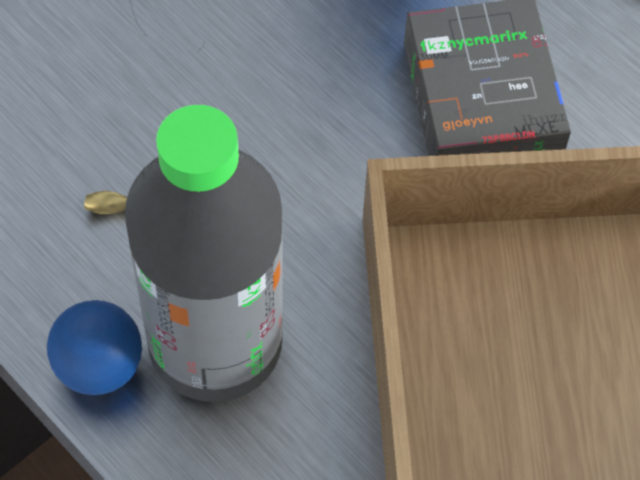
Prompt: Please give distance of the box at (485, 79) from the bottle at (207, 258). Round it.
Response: Roughly 23 centimetres.

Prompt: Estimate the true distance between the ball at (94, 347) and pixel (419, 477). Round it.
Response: Roughly 16 centimetres.

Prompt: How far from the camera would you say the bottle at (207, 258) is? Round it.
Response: Roughly 64 centimetres.

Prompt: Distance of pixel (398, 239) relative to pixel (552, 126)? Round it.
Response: Roughly 9 centimetres.

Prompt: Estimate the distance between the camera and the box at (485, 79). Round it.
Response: Roughly 80 centimetres.

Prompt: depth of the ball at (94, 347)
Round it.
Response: Roughly 72 centimetres.

